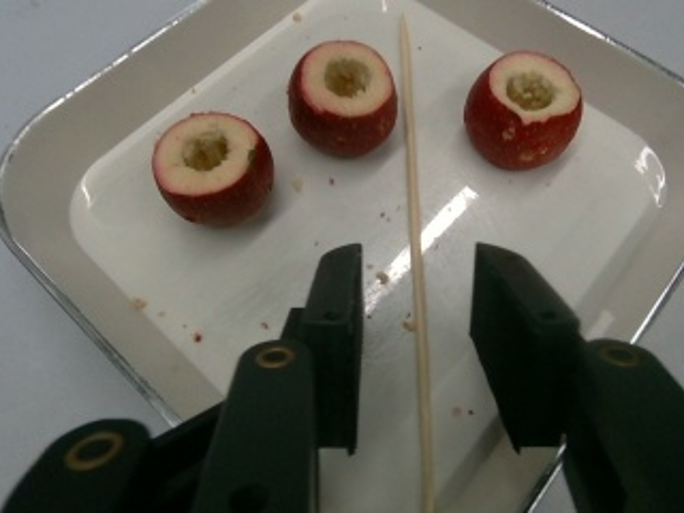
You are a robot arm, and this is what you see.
Tell me the distance from the camera to the surface at 398,75. Answer in inches. Answer in JSON. Answer: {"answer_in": 5.8}
Give the depth of the surface at 449,430 relative to the camera. Answer in inches. Answer in JSON. Answer: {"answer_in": 4.2}
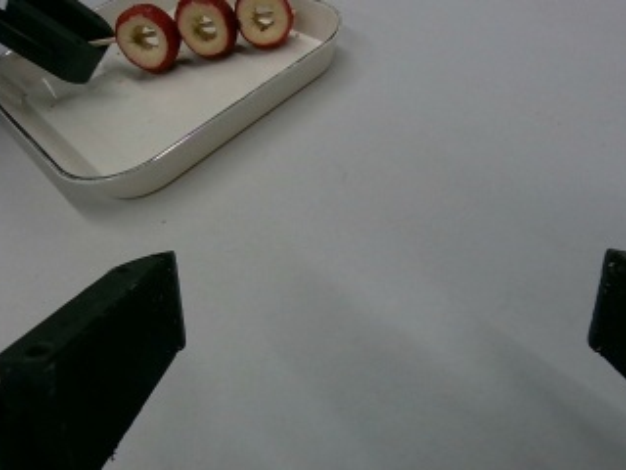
Tell me the distance from the camera to the surface at 263,447. Answer in inches. Answer in JSON. Answer: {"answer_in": 4.5}
Give the depth of the surface at 431,145 relative to the camera. Answer in inches. Answer in JSON. Answer: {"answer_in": 6.7}
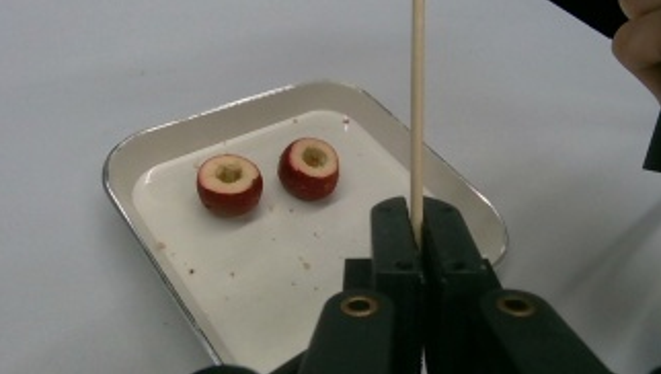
Tell me the distance from the camera to the surface at 341,313. Answer in inches. Answer in JSON. Answer: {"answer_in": 2.7}
Give the depth of the surface at 263,253 relative to the camera. Answer in inches. Answer in JSON. Answer: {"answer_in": 8.0}
